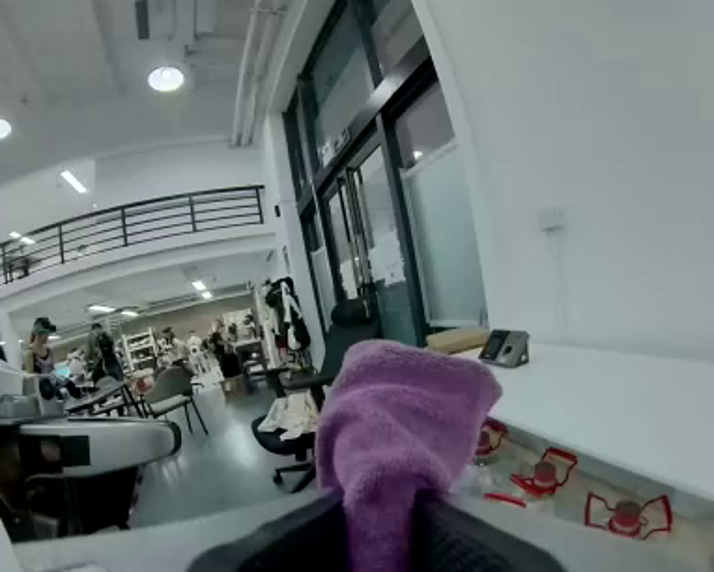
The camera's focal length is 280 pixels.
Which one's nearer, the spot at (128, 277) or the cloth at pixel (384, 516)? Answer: the cloth at pixel (384, 516)
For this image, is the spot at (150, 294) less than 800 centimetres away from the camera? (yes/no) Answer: yes
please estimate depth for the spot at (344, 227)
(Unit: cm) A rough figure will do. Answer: 319 centimetres
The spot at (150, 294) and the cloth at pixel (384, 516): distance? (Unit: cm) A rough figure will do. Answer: 639 centimetres
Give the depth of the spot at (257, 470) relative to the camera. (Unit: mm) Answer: 1728 millimetres
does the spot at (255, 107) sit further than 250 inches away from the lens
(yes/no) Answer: no
